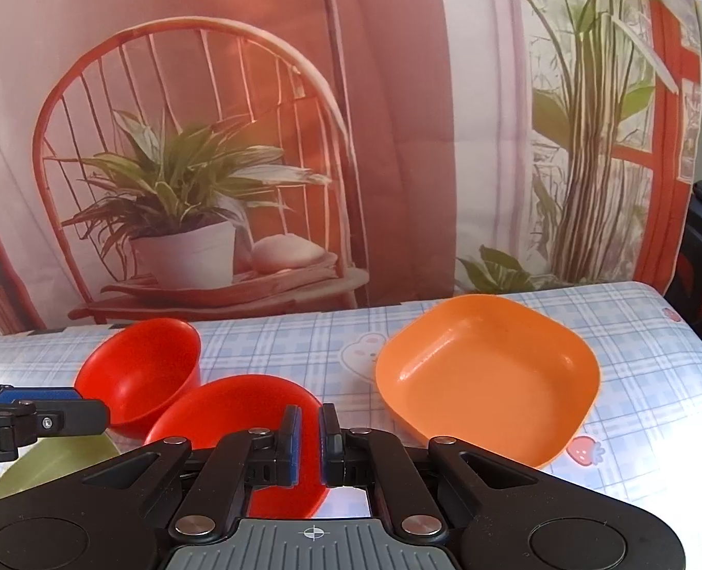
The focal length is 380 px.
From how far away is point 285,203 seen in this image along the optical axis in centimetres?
43.1

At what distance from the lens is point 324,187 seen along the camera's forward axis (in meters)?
0.42

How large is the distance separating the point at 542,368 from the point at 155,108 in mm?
447

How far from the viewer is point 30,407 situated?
12.2 centimetres

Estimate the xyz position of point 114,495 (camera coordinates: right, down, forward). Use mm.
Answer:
(-43, 38, 53)

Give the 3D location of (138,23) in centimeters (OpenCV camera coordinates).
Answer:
(-20.9, -28.3, 28.8)

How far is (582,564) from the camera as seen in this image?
0.04m

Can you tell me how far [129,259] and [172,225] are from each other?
0.311 ft

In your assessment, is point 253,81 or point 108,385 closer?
point 108,385

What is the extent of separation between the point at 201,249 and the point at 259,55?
0.800 ft

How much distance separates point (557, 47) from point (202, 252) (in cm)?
48.7

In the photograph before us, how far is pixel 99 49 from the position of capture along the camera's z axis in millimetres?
296

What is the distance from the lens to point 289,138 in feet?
1.26

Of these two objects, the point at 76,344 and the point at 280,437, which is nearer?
the point at 280,437

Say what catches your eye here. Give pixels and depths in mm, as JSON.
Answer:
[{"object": "orange plate", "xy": [487, 374], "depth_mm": 277}]

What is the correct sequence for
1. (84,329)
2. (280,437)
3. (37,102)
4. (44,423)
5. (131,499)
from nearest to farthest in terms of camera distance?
(131,499)
(280,437)
(44,423)
(37,102)
(84,329)

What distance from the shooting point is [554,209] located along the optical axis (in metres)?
0.43

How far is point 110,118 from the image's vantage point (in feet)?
1.14
